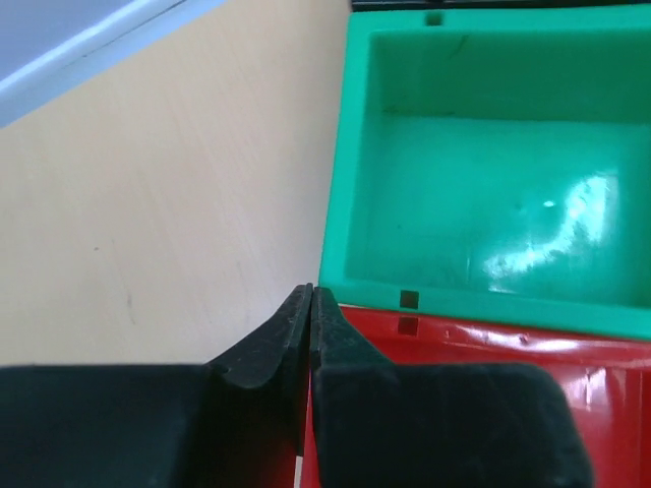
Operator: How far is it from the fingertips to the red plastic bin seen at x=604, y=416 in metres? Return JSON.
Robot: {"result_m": 0.160}
